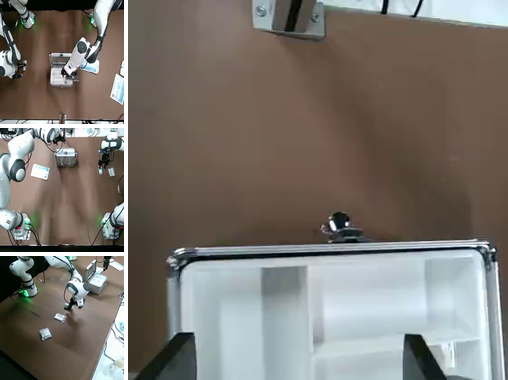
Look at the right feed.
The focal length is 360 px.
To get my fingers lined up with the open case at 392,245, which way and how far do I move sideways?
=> Right: 6.0 cm.
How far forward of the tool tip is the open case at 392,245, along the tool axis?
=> 11.6 cm.
